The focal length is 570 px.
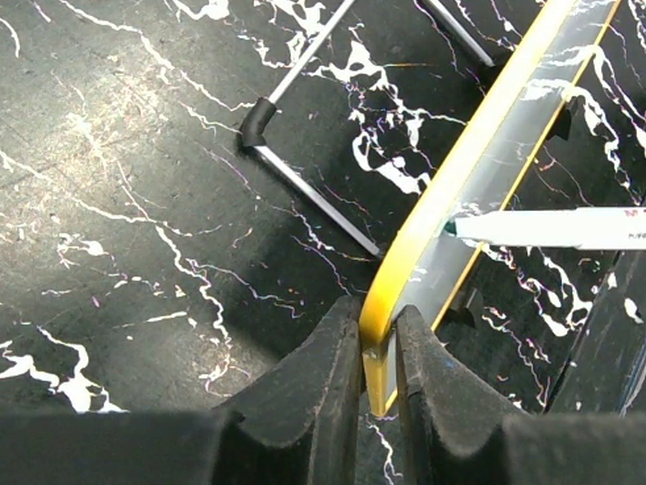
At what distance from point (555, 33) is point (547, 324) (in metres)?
0.291

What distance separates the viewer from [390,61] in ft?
1.100

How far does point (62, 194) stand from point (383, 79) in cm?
18.1

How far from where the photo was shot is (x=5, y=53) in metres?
0.256

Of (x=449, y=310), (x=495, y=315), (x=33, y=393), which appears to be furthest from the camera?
(x=495, y=315)

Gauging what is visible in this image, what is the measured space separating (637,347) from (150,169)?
14.65 inches

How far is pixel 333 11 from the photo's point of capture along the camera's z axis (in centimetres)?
32.1

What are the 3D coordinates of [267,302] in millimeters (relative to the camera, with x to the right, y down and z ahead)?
(-27, 31, 297)

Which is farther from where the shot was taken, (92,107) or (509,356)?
(509,356)

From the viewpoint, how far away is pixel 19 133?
256mm

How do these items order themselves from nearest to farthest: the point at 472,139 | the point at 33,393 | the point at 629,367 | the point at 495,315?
the point at 472,139 → the point at 33,393 → the point at 495,315 → the point at 629,367

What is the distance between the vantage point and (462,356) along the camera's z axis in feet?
1.134

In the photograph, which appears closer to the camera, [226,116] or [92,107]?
[92,107]

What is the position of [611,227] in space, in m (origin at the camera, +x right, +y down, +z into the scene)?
(0.066, -0.003, 0.124)

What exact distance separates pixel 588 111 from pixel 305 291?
261mm

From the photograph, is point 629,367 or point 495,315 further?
point 629,367

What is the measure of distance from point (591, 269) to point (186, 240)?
11.25 inches

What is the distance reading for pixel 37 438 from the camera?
3.5 centimetres

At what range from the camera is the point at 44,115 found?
26.0cm

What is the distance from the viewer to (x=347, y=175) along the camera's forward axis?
319 millimetres

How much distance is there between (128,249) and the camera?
27.2 cm

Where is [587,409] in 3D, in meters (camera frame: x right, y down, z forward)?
(0.191, 0.120, 0.391)

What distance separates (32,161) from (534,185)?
295 mm
